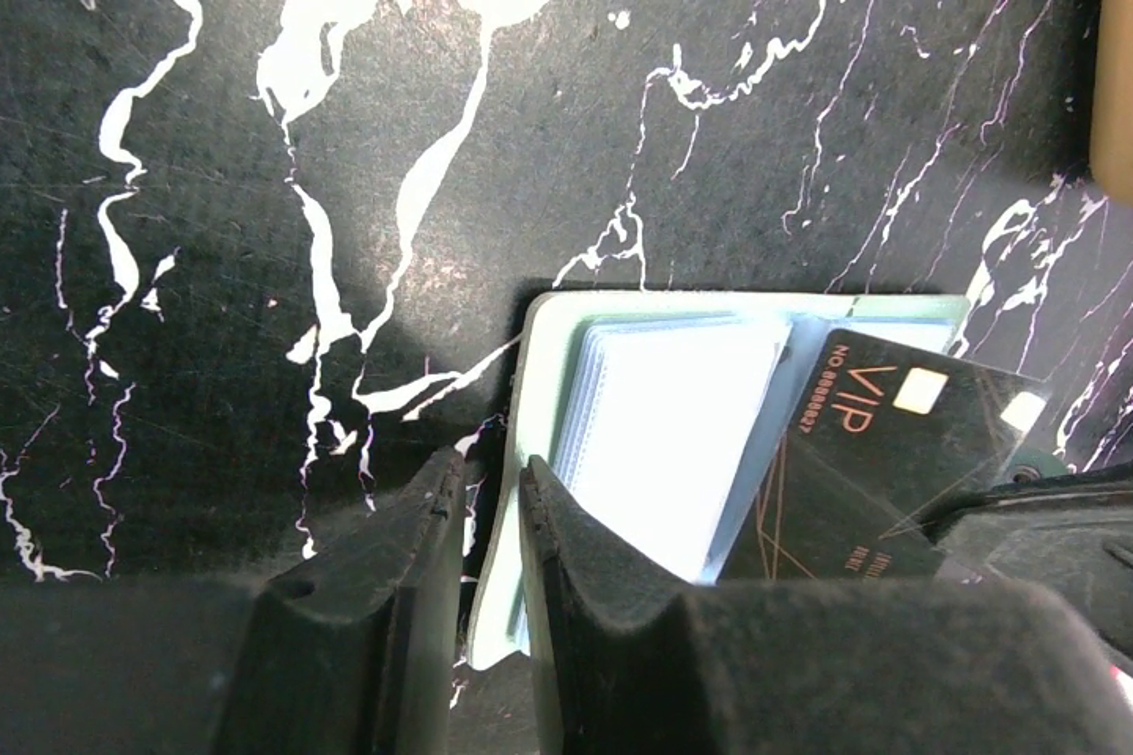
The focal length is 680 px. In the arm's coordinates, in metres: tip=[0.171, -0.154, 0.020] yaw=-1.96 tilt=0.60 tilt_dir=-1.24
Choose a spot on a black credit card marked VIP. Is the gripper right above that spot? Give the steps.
Black credit card marked VIP: at (867, 456)
Where the gripper would land: (475, 450)
Offset right in the picture ≈ 0.098 m
Offset up in the picture ≈ -0.013 m
Picture right, in the arm's axes = (cos(yaw), sin(yaw)) = (cos(-1.96), sin(-1.96)) = (-0.379, -0.925)
Picture up, in the arm's axes = (-sin(yaw), cos(yaw)) = (0.925, -0.379)
Move = offset right · picture right + offset up · picture up = 0.098 · (-0.379, -0.925) + (-0.013) · (0.925, -0.379) = (-0.049, -0.086) m
Target = tip + move = (0.171, -0.154) + (-0.049, -0.086) = (0.122, -0.240) m
Distance to move = √((-0.049)² + (-0.086)²) = 0.099 m
Lined up (within 0.02 m)? 0.099 ≥ 0.02, so no
